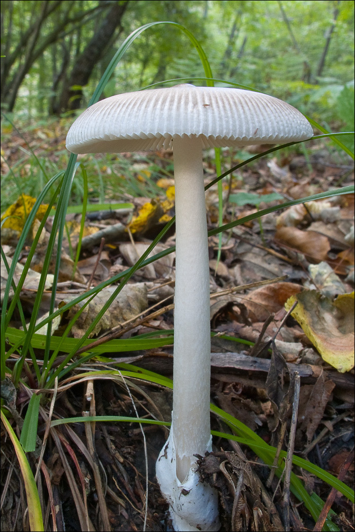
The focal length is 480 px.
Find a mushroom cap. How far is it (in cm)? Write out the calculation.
Location: (186, 119)
Endpoints: (73, 124), (303, 115)
Span in the image = √((303 − 73)² + (124 − 115)²) = 230 px
True span ≈ 7.5 cm
Depth = focal length × true span / span in the image = 480 × 7.5 / 230 = 15.7 cm
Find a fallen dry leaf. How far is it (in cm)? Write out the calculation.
Location: (115, 312)
Endpoints: (72, 327), (145, 292)
Span in the image = √((145 − 72)² + (327 − 292)²) = 81 px
True span ≈ 4.0 cm
Depth = focal length × true span / span in the image = 480 × 4.0 / 81 = 23.7 cm
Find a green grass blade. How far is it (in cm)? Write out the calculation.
Location: (30, 424)
Endpoints: (26, 452), (35, 394)
Span in the image = √((35 − 26)² + (452 − 394)²) = 59 px
True span ≈ 2.1 cm
Depth = focal length × true span / span in the image = 480 × 2.1 / 59 = 17.1 cm
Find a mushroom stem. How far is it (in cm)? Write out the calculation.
Location: (191, 309)
Endpoints: (183, 479), (191, 138)
Span in the image = √((191 − 183)² + (479 − 138)²) = 341 px
True span ≈ 12.8 cm
Depth = focal length × true span / span in the image = 480 × 12.8 / 341 = 18.0 cm
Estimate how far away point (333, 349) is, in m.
0.224
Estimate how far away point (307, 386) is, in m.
0.219
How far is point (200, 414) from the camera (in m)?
0.185
